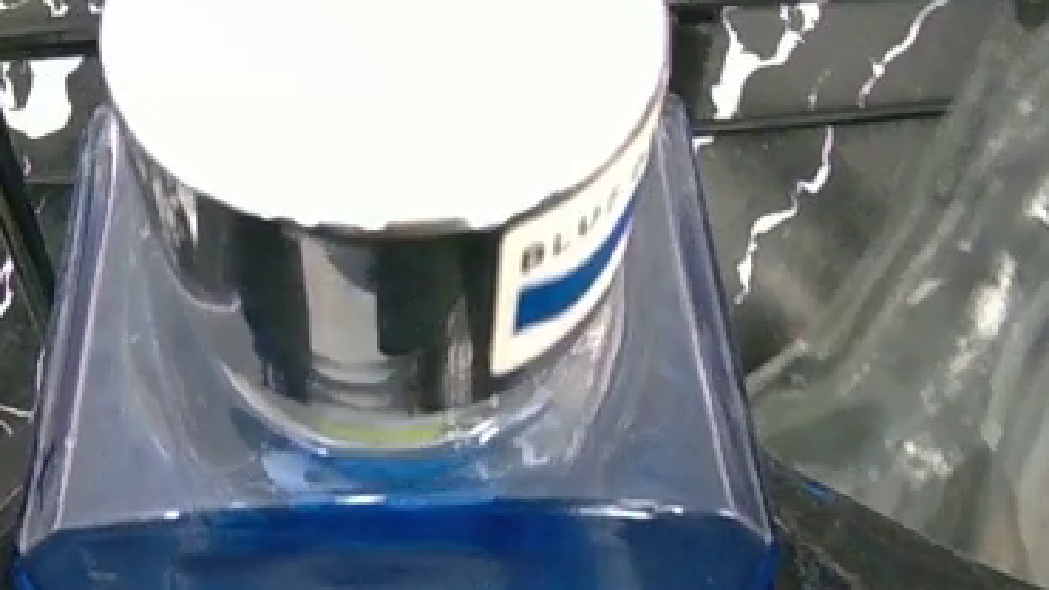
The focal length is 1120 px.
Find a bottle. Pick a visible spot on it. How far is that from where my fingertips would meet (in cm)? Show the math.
Where the fingertips would meet: at (395, 400), depth ≈ 14.9 cm
Bottle: at (404, 551), depth ≈ 8.5 cm
Forward = object depth - fingertip depth = 8.5 - 14.9 = -6.4 cm
Right of the fingertips ≈ 0.1 cm
Down from the fingertips ≈ 0.4 cm
Distance = sqrt(forward^2 + right^2 + down^2) = sqrt((-6.4)^2 + 0.1^2 + 0.4^2) = 6.4 cm
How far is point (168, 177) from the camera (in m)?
0.066
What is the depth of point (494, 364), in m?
0.078
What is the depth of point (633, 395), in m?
0.089
